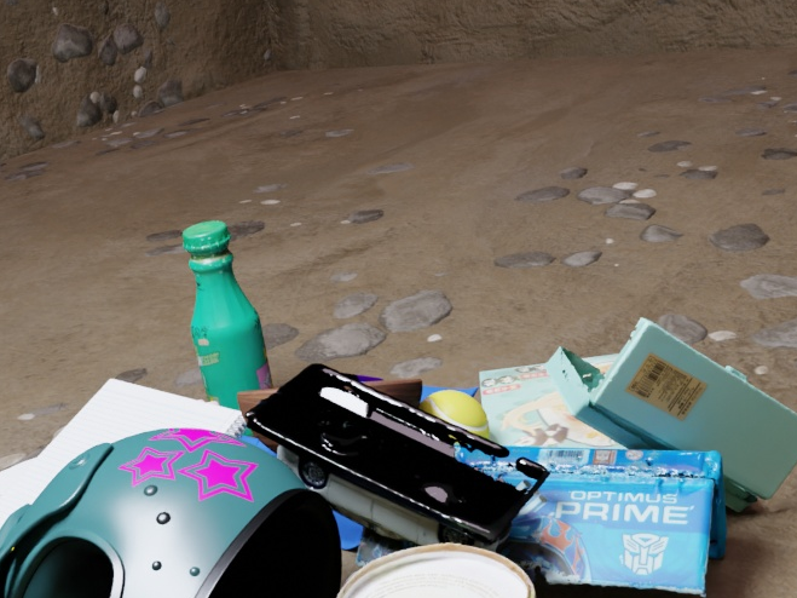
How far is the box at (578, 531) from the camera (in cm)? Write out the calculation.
Edges: (461, 456), (721, 463)
Actual size: about 18.5 cm
Size in the image = sqrt((721 - 461)^2 + (463 - 456)^2) = 260 px
Focal length: about 1110 px
Distance = focal length * actual size / size in the image = 1110 * 18.5 / 260 = 79.0 cm
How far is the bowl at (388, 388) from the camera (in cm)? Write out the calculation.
Edges: (240, 409), (421, 394)
Actual size: about 14.5 cm
Size in the image = sqrt((421 - 240)^2 + (409 - 394)^2) = 182 px
Distance = focal length * actual size / size in the image = 1110 * 14.5 / 182 = 88.4 cm
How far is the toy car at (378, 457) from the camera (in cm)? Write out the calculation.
Edges: (244, 410), (508, 531)
Actual size: about 19.8 cm
Size in the image = sqrt((508 - 244)^2 + (531 - 410)^2) = 290 px
Distance = focal length * actual size / size in the image = 1110 * 19.8 / 290 = 75.8 cm
